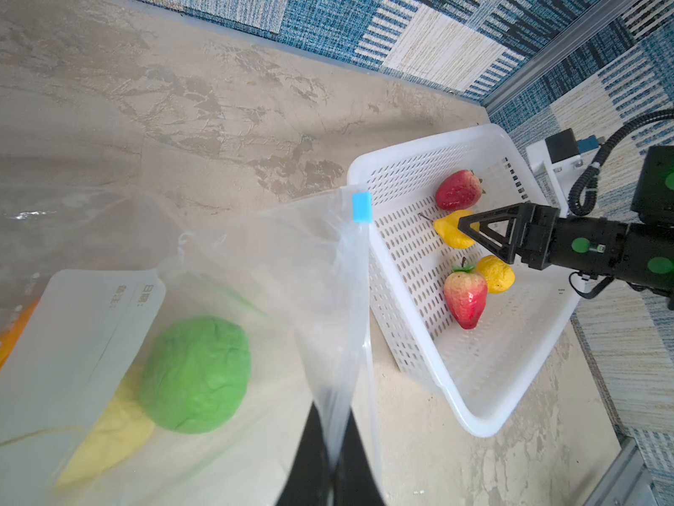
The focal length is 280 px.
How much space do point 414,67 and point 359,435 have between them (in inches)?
25.46

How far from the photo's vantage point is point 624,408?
0.581 metres

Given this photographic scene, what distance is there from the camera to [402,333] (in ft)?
0.971

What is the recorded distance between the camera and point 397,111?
1.664ft

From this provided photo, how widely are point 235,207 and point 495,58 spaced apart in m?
0.633

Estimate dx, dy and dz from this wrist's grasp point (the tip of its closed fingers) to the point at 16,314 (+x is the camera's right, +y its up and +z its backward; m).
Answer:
(-0.233, 0.006, -0.109)

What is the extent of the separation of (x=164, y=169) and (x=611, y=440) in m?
0.816

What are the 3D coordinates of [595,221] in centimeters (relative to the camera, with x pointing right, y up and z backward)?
(27.4, 3.2, -30.5)

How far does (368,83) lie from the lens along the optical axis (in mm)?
490

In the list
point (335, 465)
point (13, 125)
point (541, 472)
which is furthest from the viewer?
point (541, 472)

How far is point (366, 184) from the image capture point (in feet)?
0.912

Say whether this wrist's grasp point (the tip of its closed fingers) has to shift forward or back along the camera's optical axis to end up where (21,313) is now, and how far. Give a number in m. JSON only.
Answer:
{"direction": "forward", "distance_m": 0.110}

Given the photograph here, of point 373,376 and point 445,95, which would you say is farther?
point 445,95

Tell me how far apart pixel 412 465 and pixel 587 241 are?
29.4 cm

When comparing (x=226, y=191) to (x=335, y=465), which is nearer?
(x=335, y=465)

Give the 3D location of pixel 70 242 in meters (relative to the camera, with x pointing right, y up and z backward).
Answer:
(-0.222, 0.008, -0.231)

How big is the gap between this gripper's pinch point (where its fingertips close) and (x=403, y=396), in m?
0.282

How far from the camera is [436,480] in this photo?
33.2 centimetres

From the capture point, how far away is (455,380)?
1.045ft

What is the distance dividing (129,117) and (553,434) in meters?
0.697

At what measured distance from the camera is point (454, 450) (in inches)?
14.00

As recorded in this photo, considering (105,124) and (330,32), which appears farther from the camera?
(330,32)

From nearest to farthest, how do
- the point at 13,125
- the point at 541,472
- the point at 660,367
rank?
the point at 13,125
the point at 541,472
the point at 660,367

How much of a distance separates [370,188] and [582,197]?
0.797ft

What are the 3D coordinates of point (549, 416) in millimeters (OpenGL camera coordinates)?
(336, -242, -463)

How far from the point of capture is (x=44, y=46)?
26.1 centimetres

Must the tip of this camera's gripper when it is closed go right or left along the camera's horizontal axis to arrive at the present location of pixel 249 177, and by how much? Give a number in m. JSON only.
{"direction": "left", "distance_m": 0.100}
